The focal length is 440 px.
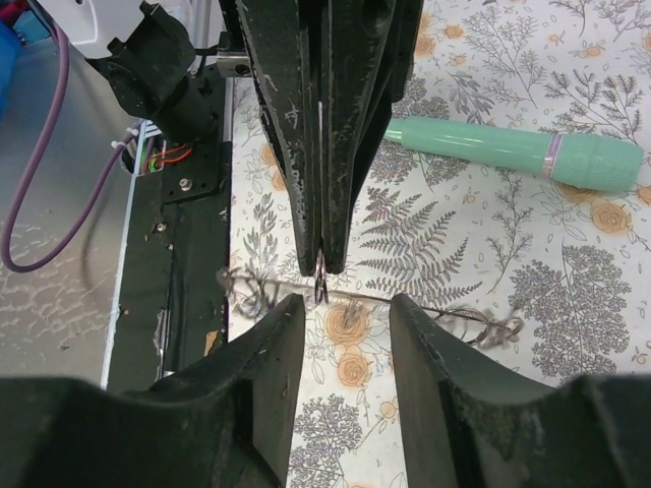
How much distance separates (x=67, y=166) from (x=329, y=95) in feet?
1.87

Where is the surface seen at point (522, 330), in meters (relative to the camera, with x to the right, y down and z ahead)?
(0.156, 0.069, 0.338)

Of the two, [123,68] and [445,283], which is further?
[123,68]

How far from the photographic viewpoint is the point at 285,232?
444 mm

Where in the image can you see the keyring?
(320, 289)

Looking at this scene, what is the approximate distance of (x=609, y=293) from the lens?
0.33 m

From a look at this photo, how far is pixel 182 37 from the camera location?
0.43m

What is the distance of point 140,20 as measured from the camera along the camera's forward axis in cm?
40.1

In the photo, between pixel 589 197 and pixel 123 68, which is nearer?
pixel 589 197

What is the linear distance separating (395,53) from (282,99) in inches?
2.08

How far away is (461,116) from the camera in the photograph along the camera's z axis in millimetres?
441

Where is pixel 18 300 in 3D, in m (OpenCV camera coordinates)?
(-0.344, 0.064, 0.508)

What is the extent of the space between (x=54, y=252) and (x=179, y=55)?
10.20 inches

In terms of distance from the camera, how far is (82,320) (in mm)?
468

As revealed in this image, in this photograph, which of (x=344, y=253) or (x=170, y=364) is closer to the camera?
(x=344, y=253)

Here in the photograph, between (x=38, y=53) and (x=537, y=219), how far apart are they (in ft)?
2.59

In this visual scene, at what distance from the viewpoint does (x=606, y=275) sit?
337 millimetres

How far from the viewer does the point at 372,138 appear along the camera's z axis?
16.7 cm
